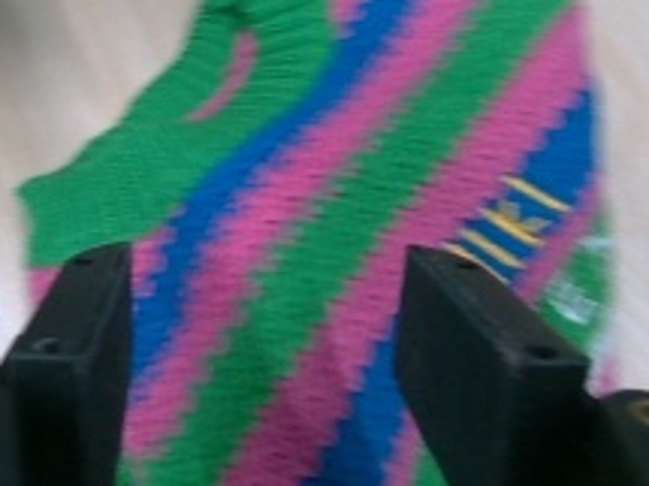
**Question:** Quick one: depth of pixel column 13, row 285? (Unit: mm) Reply in plain English.
**Answer:** The range from the camera to pixel column 13, row 285 is 159 millimetres.

**Question:** What depth does the camera see pixel column 466, row 445 at? (Unit: mm) Reply in plain English.
**Answer:** The range from the camera to pixel column 466, row 445 is 82 millimetres.

**Question:** For this photo, is pixel column 194, row 4 or pixel column 315, row 230 closer to the camera? Reply in plain English.
**Answer:** Of pixel column 194, row 4 and pixel column 315, row 230, the lower depth value goes to pixel column 315, row 230.

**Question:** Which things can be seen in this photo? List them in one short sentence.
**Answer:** A striped knitted item, a pale surface and two black gripper jaws are in view.

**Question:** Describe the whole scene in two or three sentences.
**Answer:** A knitted item with green, pink and blue stripes lies on a pale surface. It has a plain green ribbed section at the upper left and some yellow lines on a blue stripe at the right. Two black gripper jaws reach in from the bottom of the slightly blurry picture.

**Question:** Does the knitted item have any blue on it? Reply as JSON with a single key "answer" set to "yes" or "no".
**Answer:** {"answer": "yes"}

**Question:** Distance of the knit seen at column 363, row 155 from the lens? (Unit: mm) Reply in plain English.
**Answer:** The image puts the knit seen at column 363, row 155 at a depth of 162 millimetres.

